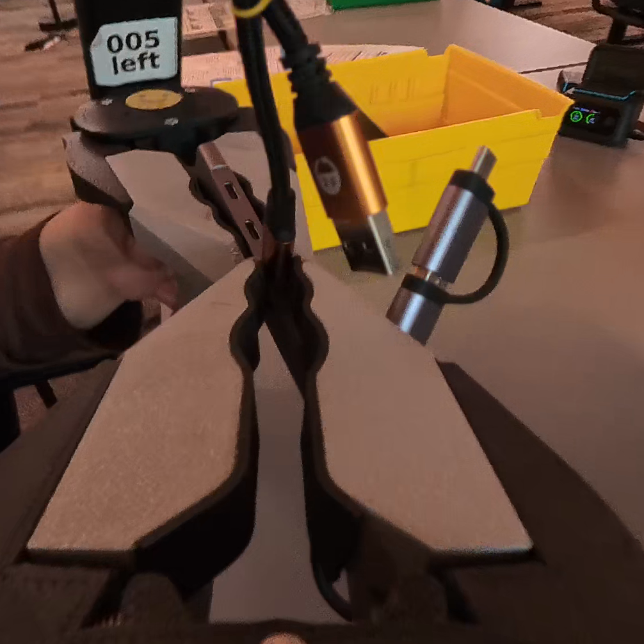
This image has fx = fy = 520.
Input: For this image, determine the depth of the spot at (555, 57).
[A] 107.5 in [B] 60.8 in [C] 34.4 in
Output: [C]
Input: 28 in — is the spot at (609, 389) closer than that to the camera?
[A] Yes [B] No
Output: [A]
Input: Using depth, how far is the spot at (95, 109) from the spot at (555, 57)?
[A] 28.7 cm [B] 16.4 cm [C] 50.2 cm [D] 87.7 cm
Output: [D]
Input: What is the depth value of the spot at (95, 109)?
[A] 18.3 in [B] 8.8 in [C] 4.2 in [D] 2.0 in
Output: [B]
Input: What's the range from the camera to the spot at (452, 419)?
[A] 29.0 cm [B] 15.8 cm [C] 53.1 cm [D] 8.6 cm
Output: [D]
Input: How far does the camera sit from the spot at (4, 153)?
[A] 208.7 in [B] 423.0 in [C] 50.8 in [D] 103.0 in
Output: [D]
